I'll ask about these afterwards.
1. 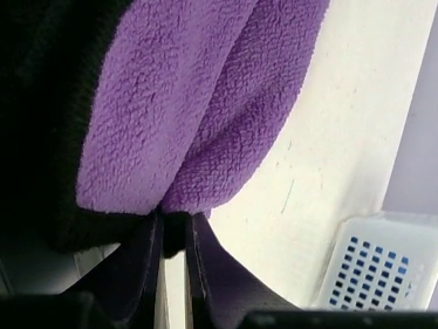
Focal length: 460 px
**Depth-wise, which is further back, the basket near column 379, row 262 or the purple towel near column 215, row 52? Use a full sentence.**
Of the basket near column 379, row 262 and the purple towel near column 215, row 52, the one sitting further away is the basket.

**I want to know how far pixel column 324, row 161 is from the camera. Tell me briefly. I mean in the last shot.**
From the lens, pixel column 324, row 161 is about 37.3cm away.

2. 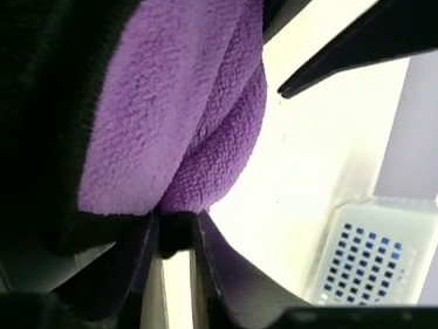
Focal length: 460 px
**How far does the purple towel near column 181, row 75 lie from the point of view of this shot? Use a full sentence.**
From the viewpoint of this photo, the purple towel near column 181, row 75 is 11.1cm away.

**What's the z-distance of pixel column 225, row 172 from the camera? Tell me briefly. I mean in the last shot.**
Pixel column 225, row 172 sits 14.5cm from the camera.

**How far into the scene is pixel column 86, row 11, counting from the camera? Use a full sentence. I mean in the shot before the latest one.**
The distance between the lens and pixel column 86, row 11 is 9.0cm.

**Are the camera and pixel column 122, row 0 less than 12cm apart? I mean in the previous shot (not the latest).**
Yes

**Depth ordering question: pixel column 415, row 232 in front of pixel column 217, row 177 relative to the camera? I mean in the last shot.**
No

